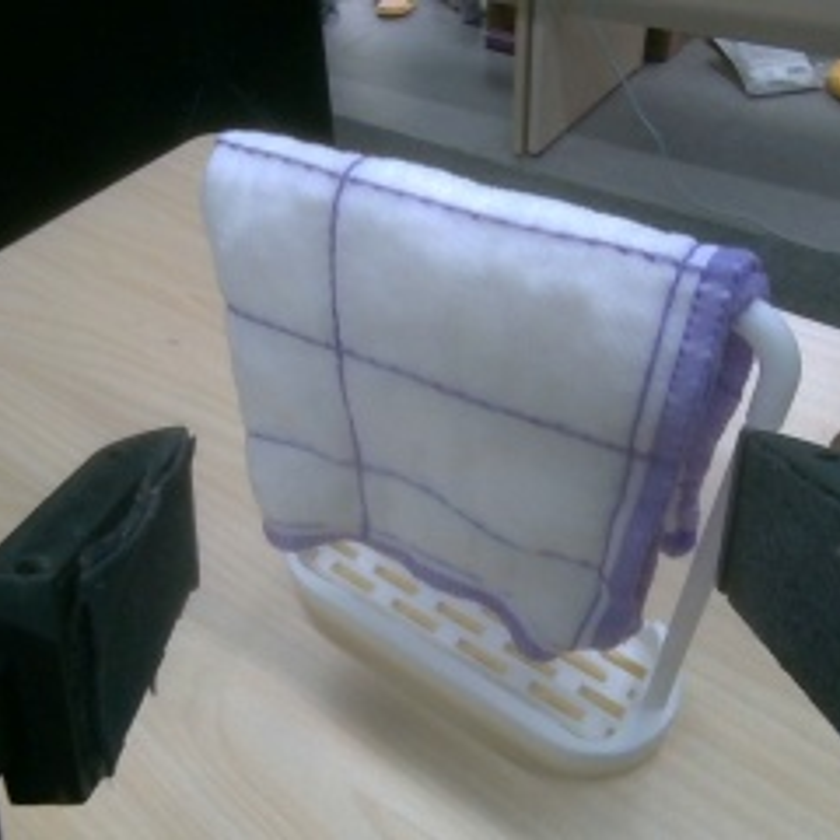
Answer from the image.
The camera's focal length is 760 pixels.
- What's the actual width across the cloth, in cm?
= 12.8
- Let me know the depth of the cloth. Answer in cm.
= 17.0
